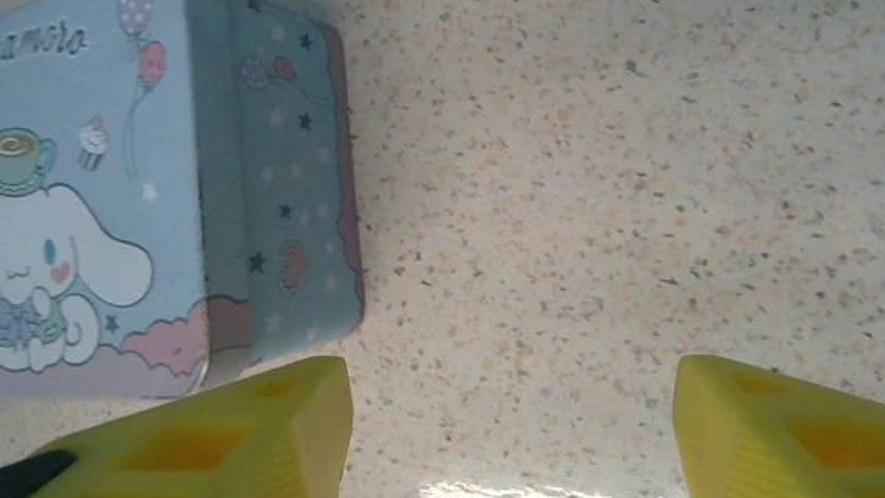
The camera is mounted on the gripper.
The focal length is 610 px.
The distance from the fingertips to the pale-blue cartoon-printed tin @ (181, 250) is twelve centimetres.
